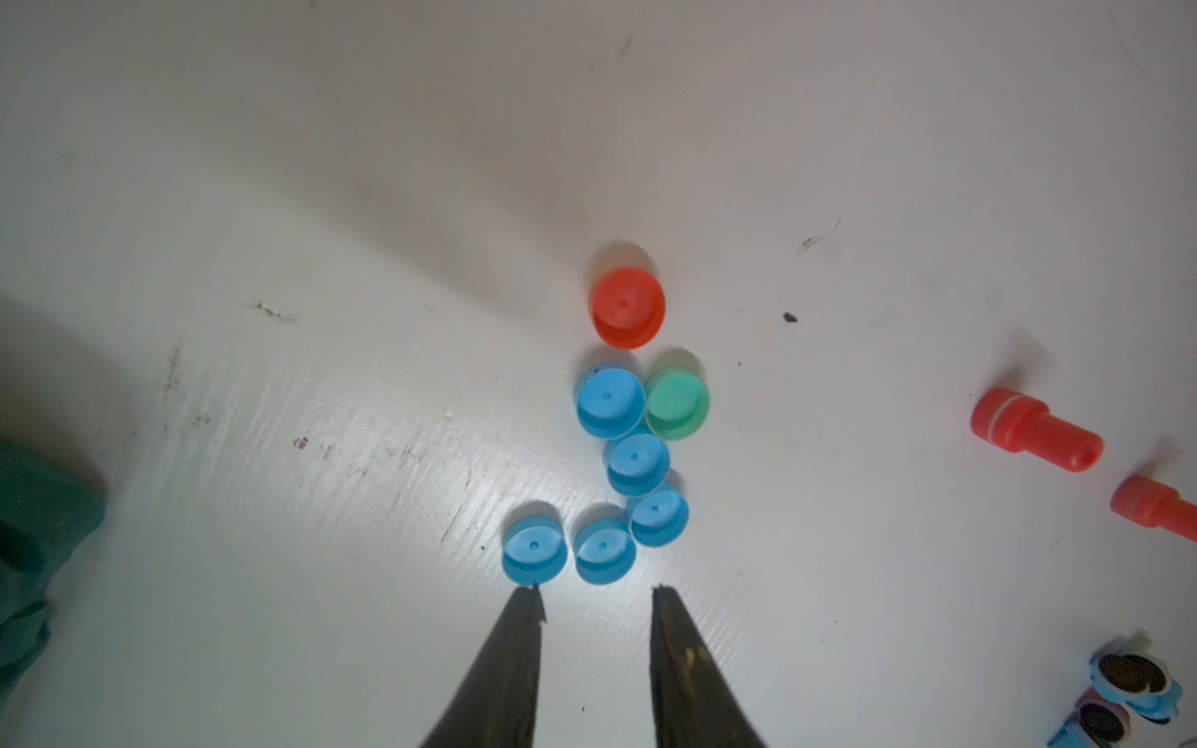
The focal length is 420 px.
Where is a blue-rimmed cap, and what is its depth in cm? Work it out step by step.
Location: (533, 541)
Opposite edges: (503, 551), (567, 551)
Apparent span = 567 − 503 = 64 px
Physical span ≈ 2.6 cm
Depth = focal length × physical span / apparent span = 420 × 2.6 / 64 = 17.1 cm
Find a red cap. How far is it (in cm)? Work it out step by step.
Location: (625, 297)
Opposite edges: (590, 308), (664, 308)
Apparent span = 664 − 590 = 74 px
Physical span ≈ 2.6 cm
Depth = focal length × physical span / apparent span = 420 × 2.6 / 74 = 14.8 cm
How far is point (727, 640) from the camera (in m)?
0.218
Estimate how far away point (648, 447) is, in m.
0.168
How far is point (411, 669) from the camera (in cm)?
17.7
